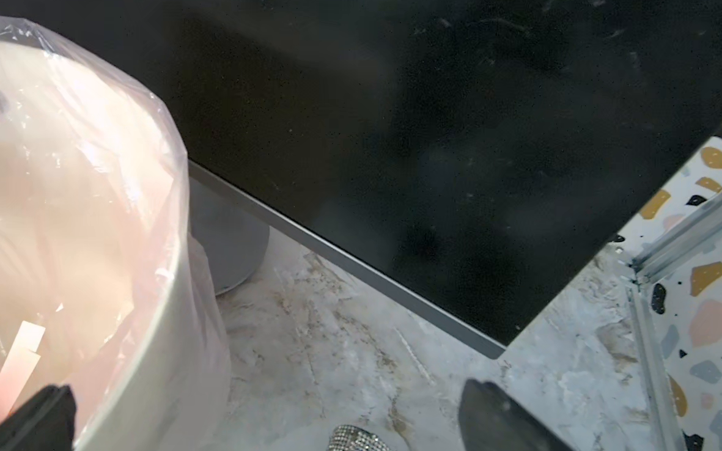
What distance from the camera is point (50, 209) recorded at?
26.6 centimetres

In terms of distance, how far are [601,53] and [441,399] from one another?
389 mm

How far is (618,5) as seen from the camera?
0.20 metres

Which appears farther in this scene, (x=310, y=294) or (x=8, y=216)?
(x=310, y=294)

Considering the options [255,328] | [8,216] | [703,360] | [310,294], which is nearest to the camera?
[8,216]

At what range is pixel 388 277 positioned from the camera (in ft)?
1.05

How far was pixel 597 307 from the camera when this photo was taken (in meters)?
0.66

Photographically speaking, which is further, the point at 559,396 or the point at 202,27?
the point at 559,396

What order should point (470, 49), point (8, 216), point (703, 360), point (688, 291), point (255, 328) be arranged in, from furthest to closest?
1. point (688, 291)
2. point (703, 360)
3. point (255, 328)
4. point (8, 216)
5. point (470, 49)

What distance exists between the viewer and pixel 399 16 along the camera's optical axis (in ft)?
0.73

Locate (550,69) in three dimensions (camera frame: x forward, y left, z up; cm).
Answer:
(21.8, -9.0, 7.3)

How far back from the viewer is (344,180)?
28.7 centimetres

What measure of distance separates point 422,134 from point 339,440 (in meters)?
0.17

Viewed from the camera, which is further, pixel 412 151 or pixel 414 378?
pixel 414 378

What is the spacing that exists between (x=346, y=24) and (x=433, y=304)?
191 mm

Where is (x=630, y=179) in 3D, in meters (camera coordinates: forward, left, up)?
(0.237, -0.130, 0.023)

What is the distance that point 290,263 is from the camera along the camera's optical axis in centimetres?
53.2

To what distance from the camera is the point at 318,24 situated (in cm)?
23.4

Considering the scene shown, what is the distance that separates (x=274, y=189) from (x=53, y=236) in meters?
0.17

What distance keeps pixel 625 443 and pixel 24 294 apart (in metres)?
0.62

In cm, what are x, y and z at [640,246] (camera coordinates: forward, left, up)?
(76.7, -42.5, -2.3)

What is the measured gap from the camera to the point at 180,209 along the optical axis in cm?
16.7

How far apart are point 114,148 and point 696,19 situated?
30.4 cm
